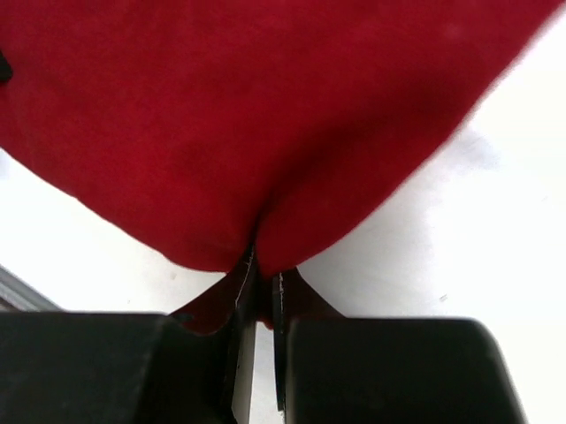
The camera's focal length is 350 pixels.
I need to know which is nearer the camera, the spot at (480, 59) or the spot at (440, 221).
=> spot at (480, 59)
Tell me if the spot at (416, 199) is farther away than the spot at (32, 227). Yes or no?
=> No
What distance separates the spot at (550, 56) from the spot at (416, 199) (inches)? No need to be exact. Just the number.
=> 2
whether the spot at (550, 56) is farther from the viewer than the spot at (400, 246)
Yes or no?
=> No
What's the distance to the spot at (222, 160) from the camera position (inches)? No need to be exact. Just the number.
=> 5
